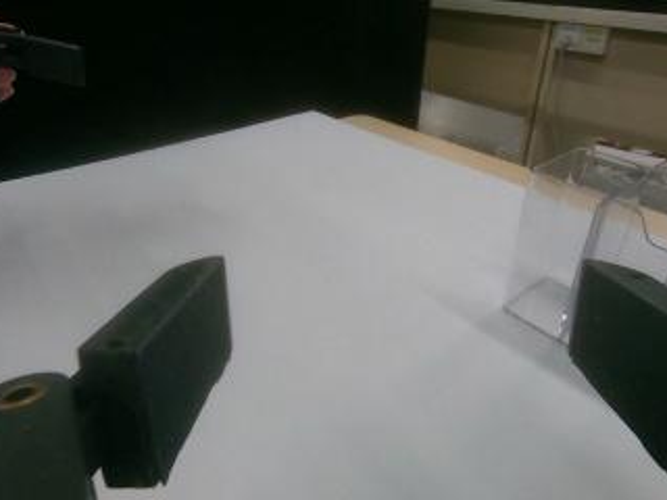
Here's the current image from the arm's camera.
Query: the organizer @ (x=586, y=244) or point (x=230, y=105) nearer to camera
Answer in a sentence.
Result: Of the organizer @ (x=586, y=244) and point (x=230, y=105), nearest the camera position is the organizer @ (x=586, y=244).
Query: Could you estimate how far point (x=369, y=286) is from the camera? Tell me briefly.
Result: Point (x=369, y=286) has a depth from the camera of 32.9 centimeters.
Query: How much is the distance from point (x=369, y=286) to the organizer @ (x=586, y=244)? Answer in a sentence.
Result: The estimated distance from the organizer @ (x=586, y=244) to point (x=369, y=286) is 14.8 centimeters.
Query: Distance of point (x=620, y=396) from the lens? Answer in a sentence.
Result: From the viewpoint of this photo, point (x=620, y=396) is 8.1 centimeters away.
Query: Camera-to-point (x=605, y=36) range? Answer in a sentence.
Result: The distance between the camera and point (x=605, y=36) comes out to 135.5 centimeters.
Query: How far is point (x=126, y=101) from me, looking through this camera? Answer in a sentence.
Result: The estimated depth of point (x=126, y=101) from the camera is 86.4 centimeters.
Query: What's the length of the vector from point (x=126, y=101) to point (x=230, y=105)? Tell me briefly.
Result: From point (x=126, y=101) to point (x=230, y=105) it is 23.9 centimeters.
